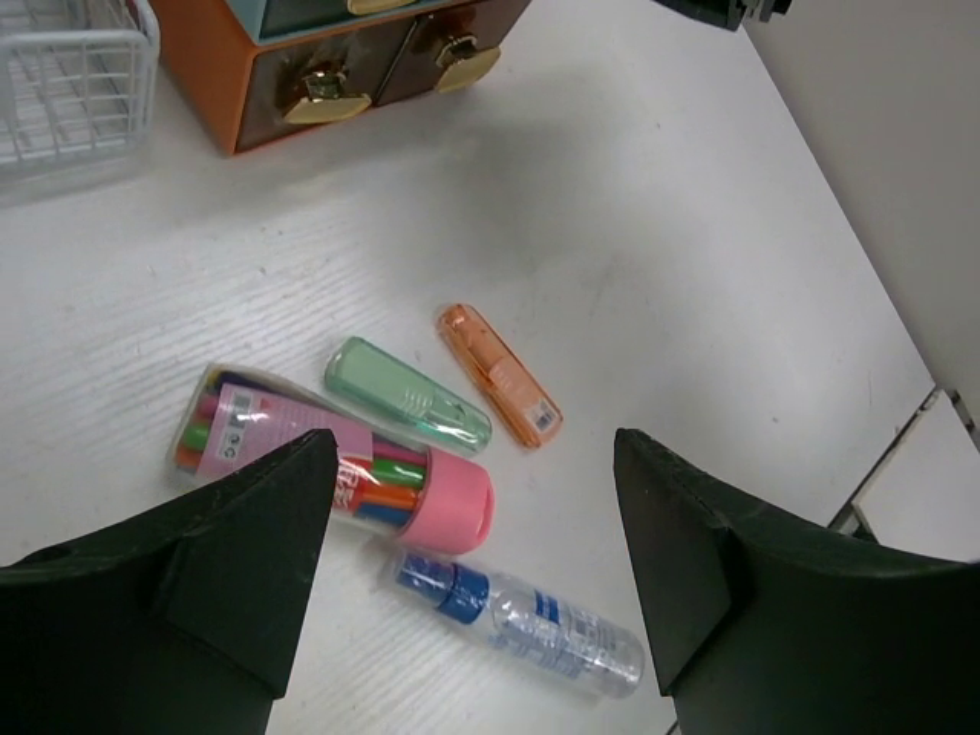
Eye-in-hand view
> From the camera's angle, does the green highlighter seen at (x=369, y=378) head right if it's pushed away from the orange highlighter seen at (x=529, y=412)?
No
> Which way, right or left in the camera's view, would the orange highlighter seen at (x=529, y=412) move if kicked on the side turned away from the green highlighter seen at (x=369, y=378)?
Left
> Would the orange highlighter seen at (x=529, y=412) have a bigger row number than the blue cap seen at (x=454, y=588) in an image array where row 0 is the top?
No
